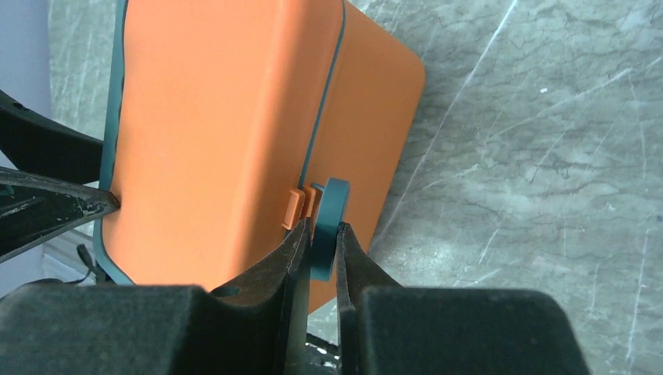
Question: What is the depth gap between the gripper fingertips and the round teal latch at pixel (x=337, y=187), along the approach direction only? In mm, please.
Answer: 7 mm

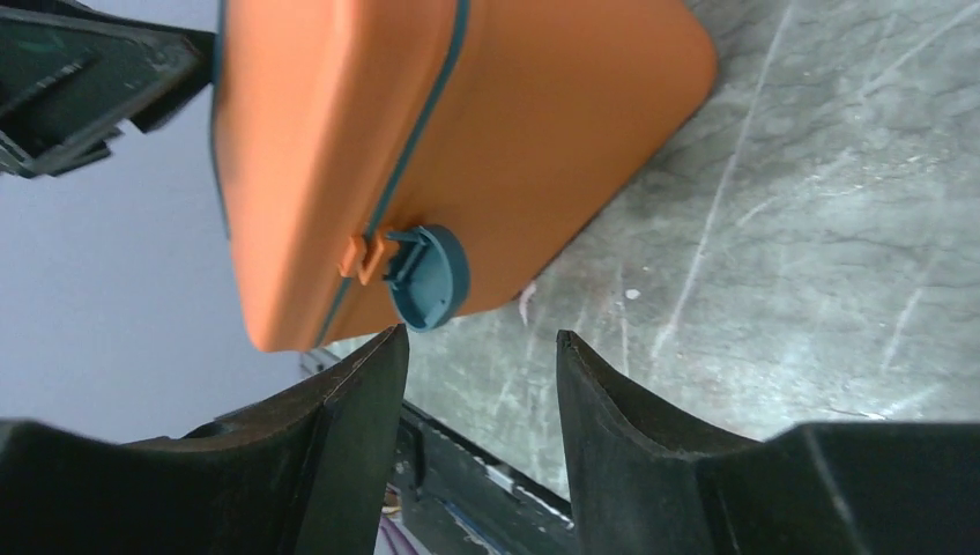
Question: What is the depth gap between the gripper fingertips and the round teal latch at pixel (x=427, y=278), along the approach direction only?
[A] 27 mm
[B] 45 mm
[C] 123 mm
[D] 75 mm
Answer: [B]

